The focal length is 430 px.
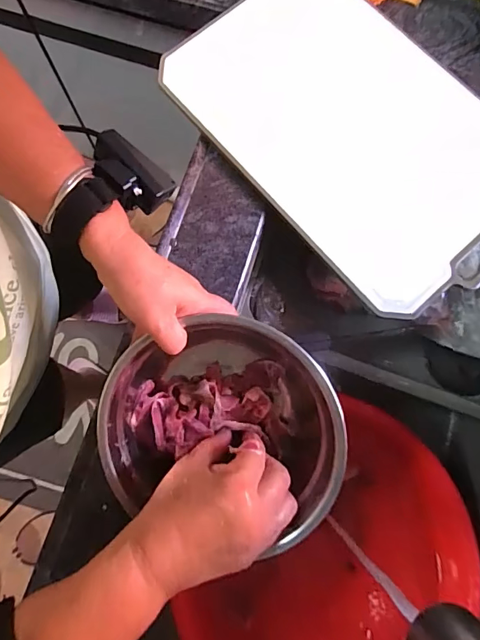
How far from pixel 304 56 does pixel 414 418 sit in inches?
20.50

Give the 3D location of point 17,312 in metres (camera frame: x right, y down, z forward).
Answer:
(-0.178, -0.009, 0.324)

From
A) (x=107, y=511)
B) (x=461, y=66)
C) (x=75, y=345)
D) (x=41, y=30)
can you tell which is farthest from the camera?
(x=75, y=345)

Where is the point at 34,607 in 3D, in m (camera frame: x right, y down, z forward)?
(-0.137, 0.178, 0.305)

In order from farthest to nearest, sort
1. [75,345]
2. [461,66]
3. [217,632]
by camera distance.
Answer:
[75,345] → [217,632] → [461,66]

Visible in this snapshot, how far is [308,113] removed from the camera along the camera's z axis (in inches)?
22.50

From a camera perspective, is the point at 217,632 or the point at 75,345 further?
the point at 75,345

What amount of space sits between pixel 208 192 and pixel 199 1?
0.845 ft

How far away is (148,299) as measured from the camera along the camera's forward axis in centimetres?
30.0

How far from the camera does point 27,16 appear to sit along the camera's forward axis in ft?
1.94

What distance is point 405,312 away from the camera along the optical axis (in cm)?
44.7

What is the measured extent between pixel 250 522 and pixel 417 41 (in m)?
0.53

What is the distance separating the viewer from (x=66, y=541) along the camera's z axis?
410mm

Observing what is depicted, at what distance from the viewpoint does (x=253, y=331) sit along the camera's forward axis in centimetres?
33.9

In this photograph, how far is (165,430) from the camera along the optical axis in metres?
0.39

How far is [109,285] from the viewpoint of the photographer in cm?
29.7

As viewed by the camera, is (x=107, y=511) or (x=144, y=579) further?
(x=107, y=511)

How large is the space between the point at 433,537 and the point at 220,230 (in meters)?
0.42

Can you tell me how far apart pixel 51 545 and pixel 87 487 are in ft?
0.17

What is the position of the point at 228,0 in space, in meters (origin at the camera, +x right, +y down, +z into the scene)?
(-0.016, -0.402, 0.469)

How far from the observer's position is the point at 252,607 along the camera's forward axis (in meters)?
0.57

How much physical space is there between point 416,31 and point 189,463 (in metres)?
0.54
